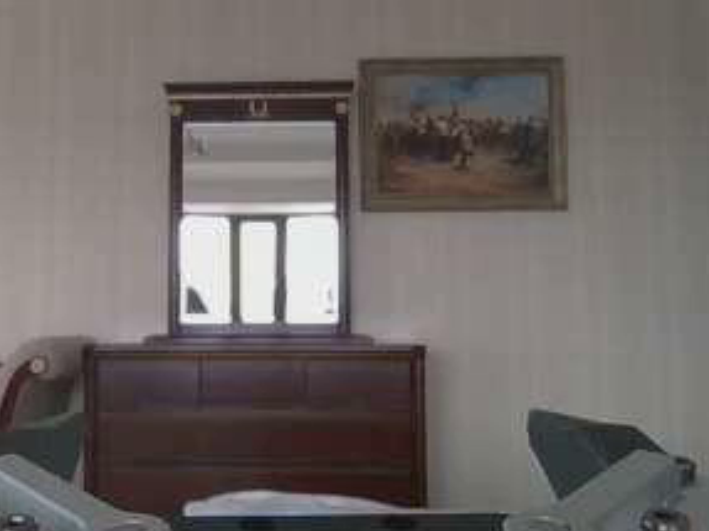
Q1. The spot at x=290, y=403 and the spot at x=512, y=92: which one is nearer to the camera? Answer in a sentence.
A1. Of the spot at x=290, y=403 and the spot at x=512, y=92, the camera is closer to the spot at x=290, y=403.

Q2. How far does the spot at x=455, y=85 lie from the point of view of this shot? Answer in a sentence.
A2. In camera coordinates, the spot at x=455, y=85 has a depth of 3.89 m.

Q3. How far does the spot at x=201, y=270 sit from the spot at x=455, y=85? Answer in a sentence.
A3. Taking depth into account, the spot at x=455, y=85 and the spot at x=201, y=270 are 1.24 m apart.

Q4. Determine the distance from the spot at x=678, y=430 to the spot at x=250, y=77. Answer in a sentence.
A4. Going straight from the spot at x=678, y=430 to the spot at x=250, y=77 covers 2.13 m.

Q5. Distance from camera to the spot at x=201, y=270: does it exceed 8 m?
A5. nope

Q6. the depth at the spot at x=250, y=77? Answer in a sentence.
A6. The camera's distance to the spot at x=250, y=77 comes out to 3.85 m.

